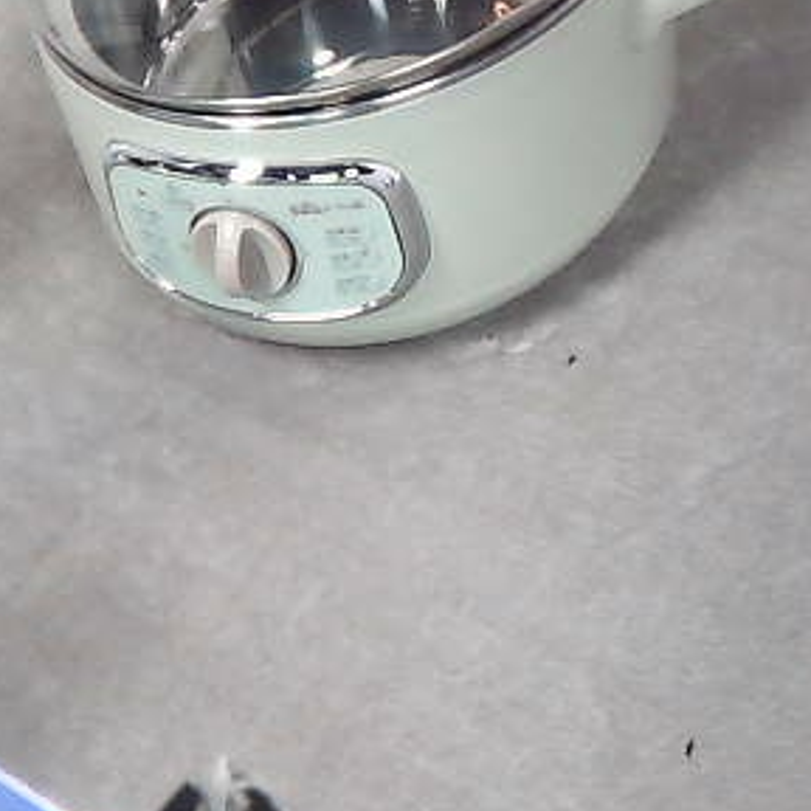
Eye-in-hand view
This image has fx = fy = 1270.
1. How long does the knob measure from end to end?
Approx. 3.9 centimetres
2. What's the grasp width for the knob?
Approx. 2.7 centimetres
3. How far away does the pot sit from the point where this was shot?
Approx. 40.3 centimetres
